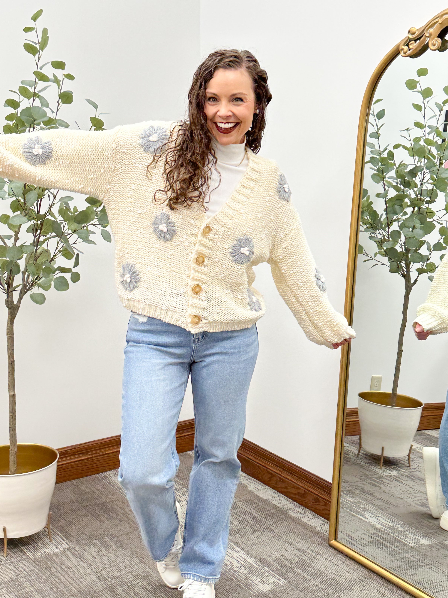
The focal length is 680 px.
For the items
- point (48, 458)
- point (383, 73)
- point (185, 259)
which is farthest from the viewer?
point (48, 458)

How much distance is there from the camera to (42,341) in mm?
2463

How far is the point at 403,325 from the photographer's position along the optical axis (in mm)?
1881

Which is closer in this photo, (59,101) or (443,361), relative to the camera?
(443,361)

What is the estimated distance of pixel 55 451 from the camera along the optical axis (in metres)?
2.24

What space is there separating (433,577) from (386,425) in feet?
1.39

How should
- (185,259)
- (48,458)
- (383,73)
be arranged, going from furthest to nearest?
(48,458) → (383,73) → (185,259)

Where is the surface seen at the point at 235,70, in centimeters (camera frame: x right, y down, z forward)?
(3, -53, 155)

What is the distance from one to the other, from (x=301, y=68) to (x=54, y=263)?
1.11 m

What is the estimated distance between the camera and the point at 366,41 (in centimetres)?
204

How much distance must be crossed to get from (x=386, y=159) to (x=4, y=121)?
127 centimetres

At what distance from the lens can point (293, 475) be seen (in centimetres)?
245

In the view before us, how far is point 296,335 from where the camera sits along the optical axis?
2.43 metres

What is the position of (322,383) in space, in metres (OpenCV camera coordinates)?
(0.34, 0.29, 2.32)

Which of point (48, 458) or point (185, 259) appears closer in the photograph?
point (185, 259)

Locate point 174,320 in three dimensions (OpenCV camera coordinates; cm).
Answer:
(-12, 5, 160)

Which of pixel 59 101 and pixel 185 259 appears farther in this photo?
pixel 59 101

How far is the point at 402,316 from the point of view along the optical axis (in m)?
1.88

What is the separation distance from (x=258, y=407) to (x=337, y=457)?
56 cm

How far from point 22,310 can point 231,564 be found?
3.64ft

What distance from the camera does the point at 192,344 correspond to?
5.40 feet

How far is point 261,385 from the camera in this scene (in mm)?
2619

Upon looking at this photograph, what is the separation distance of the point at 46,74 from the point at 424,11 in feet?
4.07
